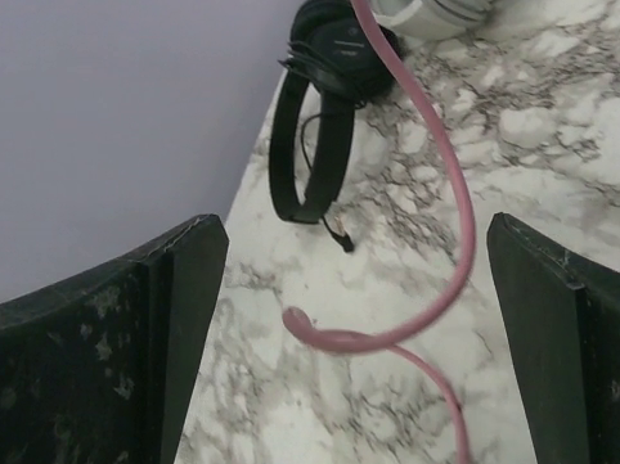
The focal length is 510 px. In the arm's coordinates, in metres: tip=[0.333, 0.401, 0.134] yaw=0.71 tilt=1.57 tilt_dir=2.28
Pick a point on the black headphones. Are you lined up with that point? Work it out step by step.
Black headphones: at (332, 57)
Going straight down, the gripper lands at: (576, 323)
Offset right in the image ≈ -0.097 m
Offset up in the image ≈ 0.217 m
Image right, in the arm's axes = (cos(yaw), sin(yaw)) = (cos(0.71), sin(0.71)) = (0.758, 0.652)
Image up, in the arm's axes = (-sin(yaw), cos(yaw)) = (-0.652, 0.758)
Move = offset right * image right + offset up * image up = -0.097 * (0.758, 0.652) + 0.217 * (-0.652, 0.758) = (-0.215, 0.101) m
Goal = tip + move = (0.333, 0.401) + (-0.215, 0.101) = (0.118, 0.502) m
Length of the move = sqrt((-0.215)^2 + 0.101^2) = 0.238 m
Lined up (within 0.02 m)? 0.238 >= 0.02, so no
